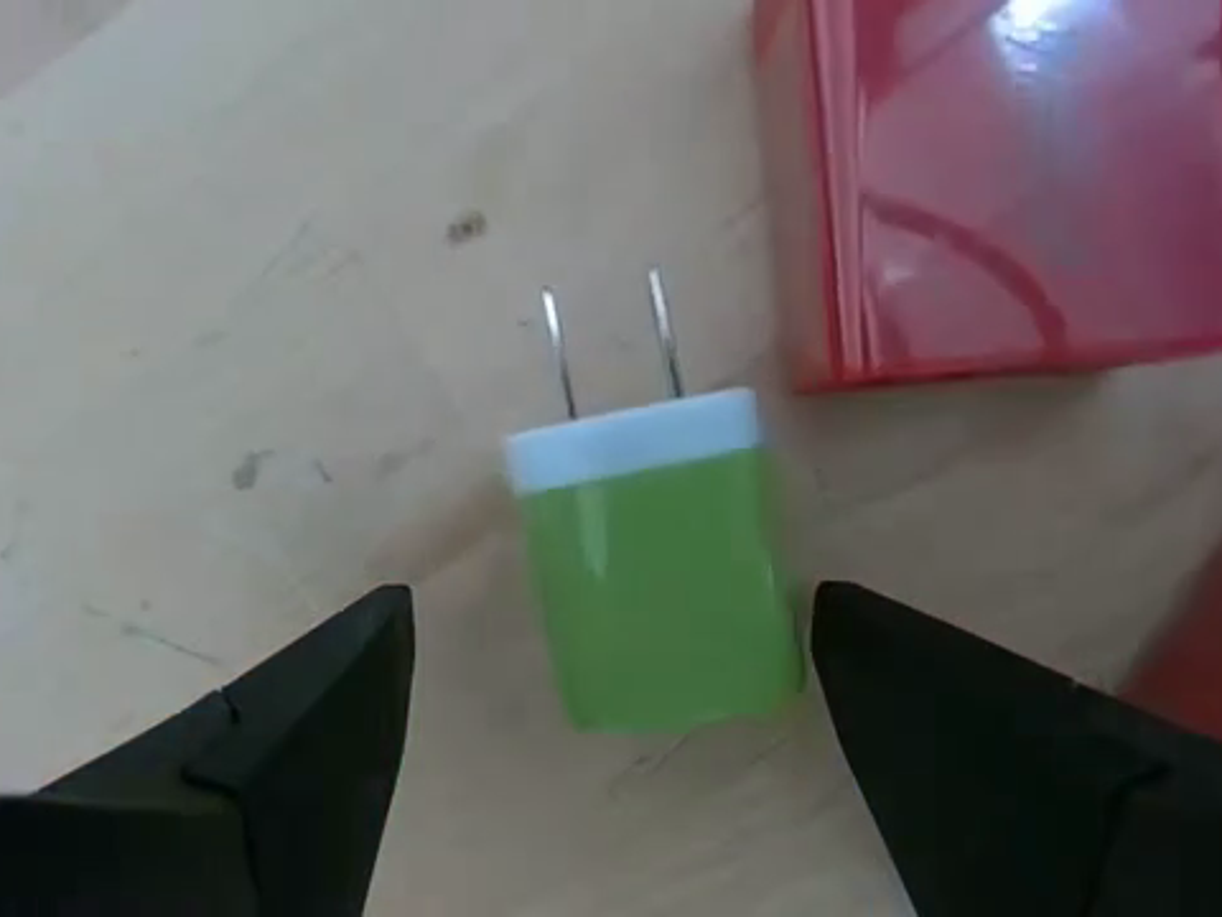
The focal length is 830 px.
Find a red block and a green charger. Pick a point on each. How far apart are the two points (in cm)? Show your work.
Red block: pixel (999, 177), depth ≈ 8.9 cm
Green charger: pixel (655, 587), depth ≈ 9.4 cm
Gap across the image ≈ 5.8 cm
Depth gap = 9.4 − 8.9 = 0.5 cm
Total distance = √(gap across the image² + depth gap²) = √(5.8² + 0.5²) = 5.8 cm
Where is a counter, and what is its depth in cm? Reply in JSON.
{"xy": [95, 436], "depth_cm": 12.5}
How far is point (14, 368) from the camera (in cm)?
12.6
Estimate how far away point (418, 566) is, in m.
0.123
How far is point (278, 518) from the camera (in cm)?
12.4
